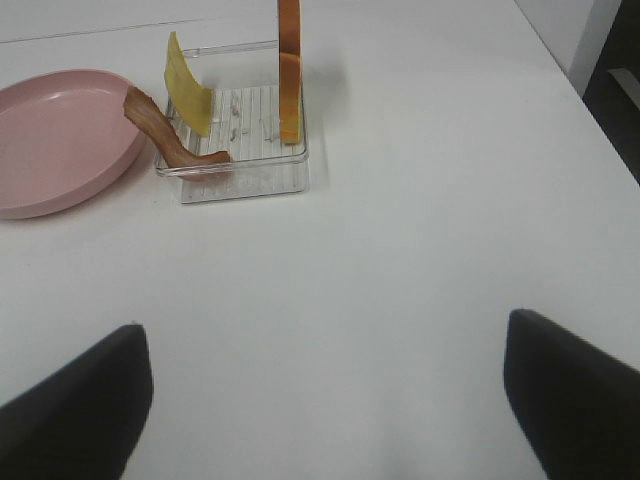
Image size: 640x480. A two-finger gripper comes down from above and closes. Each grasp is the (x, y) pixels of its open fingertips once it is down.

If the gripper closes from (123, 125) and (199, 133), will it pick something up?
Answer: Yes

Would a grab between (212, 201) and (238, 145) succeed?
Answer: Yes

